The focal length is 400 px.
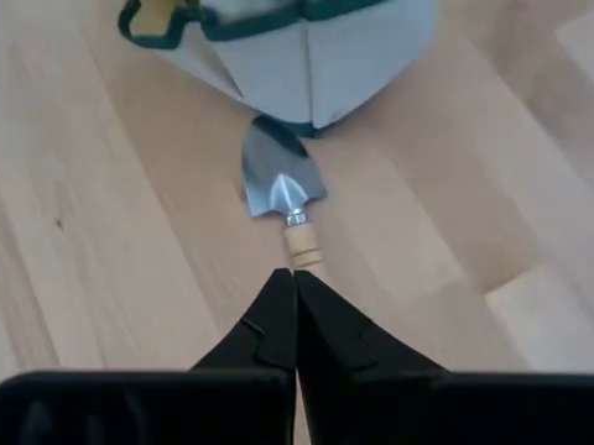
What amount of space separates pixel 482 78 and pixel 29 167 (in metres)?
0.309

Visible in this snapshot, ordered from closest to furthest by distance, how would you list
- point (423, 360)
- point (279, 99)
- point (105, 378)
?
point (105, 378)
point (423, 360)
point (279, 99)

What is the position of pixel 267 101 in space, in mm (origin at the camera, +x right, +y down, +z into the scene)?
(-17, -68, 227)

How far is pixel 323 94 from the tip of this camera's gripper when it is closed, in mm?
148

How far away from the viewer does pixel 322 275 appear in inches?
9.31

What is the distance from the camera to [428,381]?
0.041 m

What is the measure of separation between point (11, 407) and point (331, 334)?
0.050 metres

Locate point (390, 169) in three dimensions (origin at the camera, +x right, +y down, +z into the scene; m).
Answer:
(0.058, -0.033, 0.259)

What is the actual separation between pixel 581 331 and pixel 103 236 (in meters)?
0.283

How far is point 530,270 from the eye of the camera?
0.244m

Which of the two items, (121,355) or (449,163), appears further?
(449,163)

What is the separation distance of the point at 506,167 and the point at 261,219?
0.508 feet

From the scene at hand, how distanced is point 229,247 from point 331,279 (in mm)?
64

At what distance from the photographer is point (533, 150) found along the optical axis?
26.4 centimetres

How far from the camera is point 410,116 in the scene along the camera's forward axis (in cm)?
26.9

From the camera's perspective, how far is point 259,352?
6.3 cm

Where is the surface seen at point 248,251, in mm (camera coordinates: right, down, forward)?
(-30, 18, 244)

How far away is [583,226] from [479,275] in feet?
0.226

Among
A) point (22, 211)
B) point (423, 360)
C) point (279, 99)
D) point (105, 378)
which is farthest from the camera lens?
point (22, 211)

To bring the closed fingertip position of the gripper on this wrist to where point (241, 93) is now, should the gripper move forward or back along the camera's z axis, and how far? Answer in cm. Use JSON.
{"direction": "forward", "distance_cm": 10.9}

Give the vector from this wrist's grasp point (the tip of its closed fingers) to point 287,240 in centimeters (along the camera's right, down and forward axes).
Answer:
(-0.6, -0.7, 13.2)

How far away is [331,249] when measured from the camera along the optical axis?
0.805 feet

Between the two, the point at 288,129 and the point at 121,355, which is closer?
the point at 121,355

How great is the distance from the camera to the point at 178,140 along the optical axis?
0.859 feet

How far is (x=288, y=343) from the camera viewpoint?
0.067 metres

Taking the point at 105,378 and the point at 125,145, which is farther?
the point at 125,145

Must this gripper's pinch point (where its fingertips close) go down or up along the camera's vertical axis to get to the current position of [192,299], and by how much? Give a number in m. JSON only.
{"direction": "down", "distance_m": 0.029}
